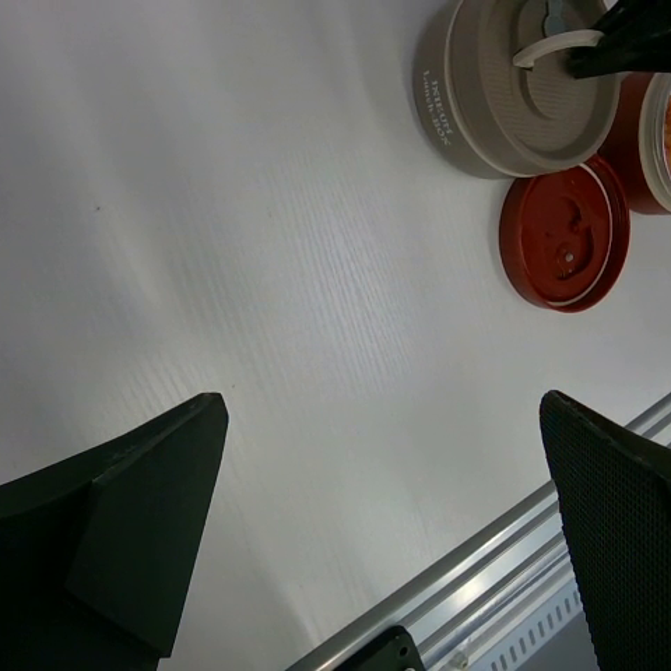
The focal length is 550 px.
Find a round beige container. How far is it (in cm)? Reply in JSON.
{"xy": [502, 119], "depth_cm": 29.7}
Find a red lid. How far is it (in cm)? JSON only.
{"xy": [565, 220], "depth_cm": 40.5}
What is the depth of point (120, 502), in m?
0.092
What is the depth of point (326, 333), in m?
0.331
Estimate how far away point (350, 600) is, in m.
0.366
